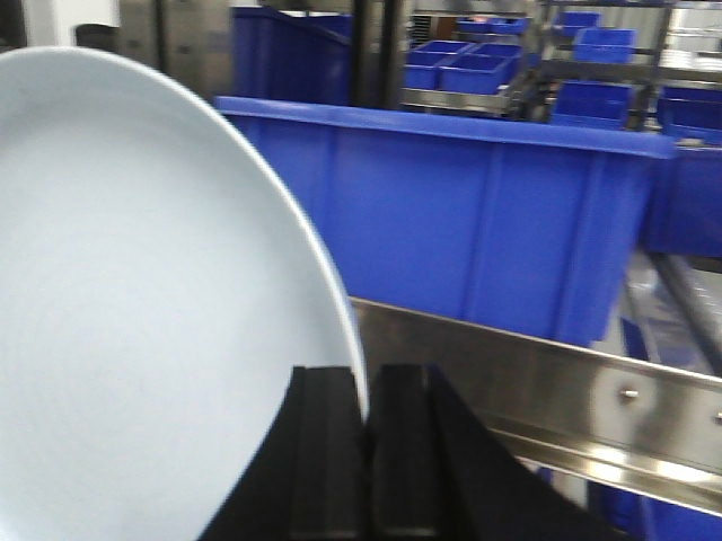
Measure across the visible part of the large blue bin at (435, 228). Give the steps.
Actual size ≈ 15.3 cm
Endpoints: (428, 313), (446, 117)
Apparent size = √((446 − 428)² + (313 − 117)²) = 197 px
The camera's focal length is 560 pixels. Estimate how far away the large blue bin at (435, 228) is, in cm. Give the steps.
Distance from the camera = focal length × actual size / apparent size = 560 × 15.3 / 197 = 43.5 cm
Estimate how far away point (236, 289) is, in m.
0.159
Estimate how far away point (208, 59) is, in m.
0.570
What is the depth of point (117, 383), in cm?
17.3
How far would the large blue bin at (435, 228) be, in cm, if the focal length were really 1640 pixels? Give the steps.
Distance from the camera = focal length × actual size / apparent size = 1640 × 15.3 / 197 = 127.4 cm
